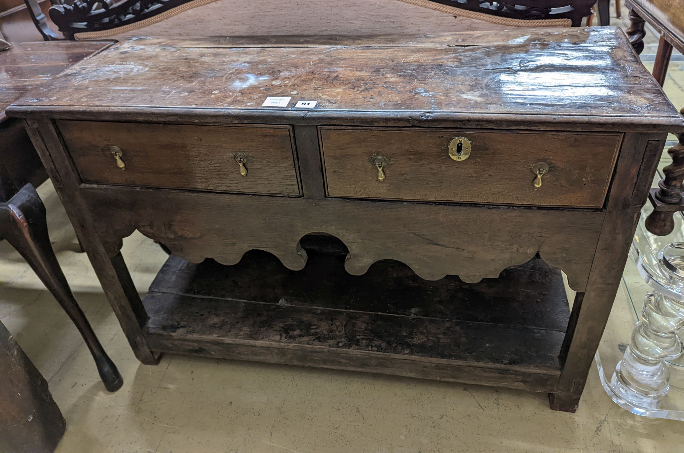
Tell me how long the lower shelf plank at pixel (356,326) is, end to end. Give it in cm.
106 centimetres
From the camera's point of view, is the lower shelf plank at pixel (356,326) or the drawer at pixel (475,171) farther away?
The lower shelf plank
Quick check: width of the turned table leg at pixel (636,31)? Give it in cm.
5 centimetres
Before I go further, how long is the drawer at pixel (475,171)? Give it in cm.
54 centimetres
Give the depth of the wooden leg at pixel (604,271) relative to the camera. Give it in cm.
127 centimetres
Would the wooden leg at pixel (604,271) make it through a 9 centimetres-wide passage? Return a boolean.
True
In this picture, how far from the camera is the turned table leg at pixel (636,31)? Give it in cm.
175 centimetres
